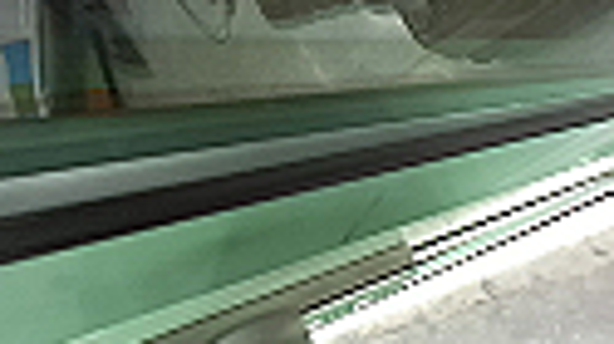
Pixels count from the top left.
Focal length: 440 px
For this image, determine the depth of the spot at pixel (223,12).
~17.2cm.
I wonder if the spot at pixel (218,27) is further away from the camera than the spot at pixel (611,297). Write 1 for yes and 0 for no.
0
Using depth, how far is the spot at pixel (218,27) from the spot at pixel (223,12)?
~0.6cm.
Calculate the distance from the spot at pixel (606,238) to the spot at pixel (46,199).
~113.7cm.
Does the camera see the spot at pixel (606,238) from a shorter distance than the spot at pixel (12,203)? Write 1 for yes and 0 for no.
0
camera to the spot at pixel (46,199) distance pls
~15.9cm.
